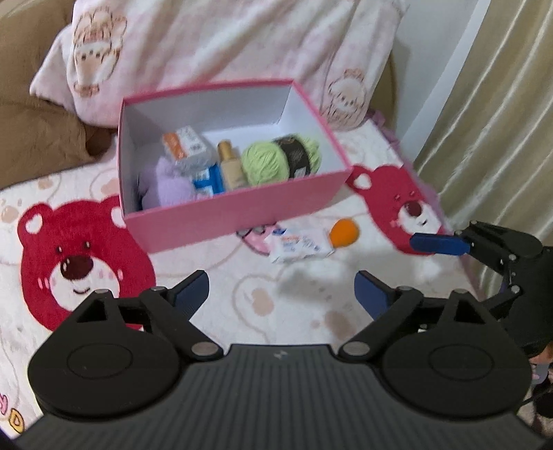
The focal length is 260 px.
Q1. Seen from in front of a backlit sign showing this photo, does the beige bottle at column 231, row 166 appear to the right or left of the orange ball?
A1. Left.

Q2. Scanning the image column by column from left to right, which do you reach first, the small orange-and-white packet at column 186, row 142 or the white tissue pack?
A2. The small orange-and-white packet.

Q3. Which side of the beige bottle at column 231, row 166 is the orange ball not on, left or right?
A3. Left.

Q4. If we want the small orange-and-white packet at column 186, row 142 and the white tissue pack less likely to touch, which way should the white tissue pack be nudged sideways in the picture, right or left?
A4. Right.

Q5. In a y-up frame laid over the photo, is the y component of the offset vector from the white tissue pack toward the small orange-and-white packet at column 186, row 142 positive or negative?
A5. Positive.

